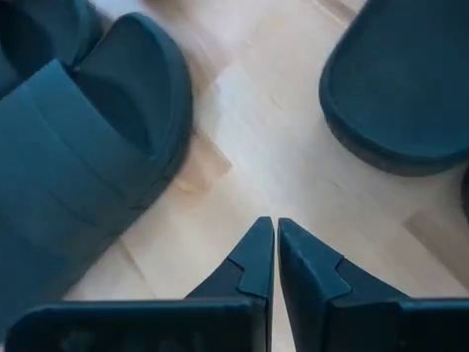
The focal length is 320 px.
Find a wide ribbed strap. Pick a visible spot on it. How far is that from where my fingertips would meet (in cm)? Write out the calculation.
Where the fingertips would meet: pixel (283, 231), depth ≈ 10.9 cm
Wide ribbed strap: pixel (63, 205), depth ≈ 16.4 cm
Forward = object depth - fingertip depth = 16.4 - 10.9 = 5.5 cm
Right of the fingertips ≈ -10.8 cm
Down from the fingertips ≈ -0.4 cm
Distance = √(forward² + right² + down²) = √(5.5² + (-10.8)² + (-0.4)²) = 12.1 cm
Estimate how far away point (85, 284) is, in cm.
21.3
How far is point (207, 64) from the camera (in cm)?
19.9
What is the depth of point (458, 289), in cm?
14.0
